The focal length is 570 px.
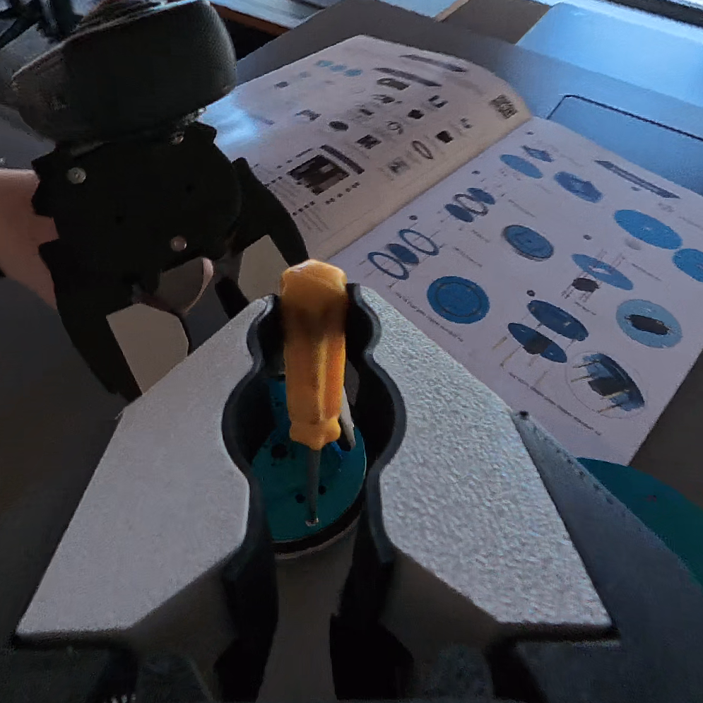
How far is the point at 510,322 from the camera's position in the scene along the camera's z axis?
356mm

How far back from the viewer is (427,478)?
8.4 centimetres

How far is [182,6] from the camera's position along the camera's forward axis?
139 mm

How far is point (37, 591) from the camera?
65 mm

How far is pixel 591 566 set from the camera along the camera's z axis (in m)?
0.072

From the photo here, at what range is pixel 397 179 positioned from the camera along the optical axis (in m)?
0.423

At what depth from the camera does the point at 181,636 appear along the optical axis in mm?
65

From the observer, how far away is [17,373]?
0.961 feet

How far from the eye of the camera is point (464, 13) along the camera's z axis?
2606mm
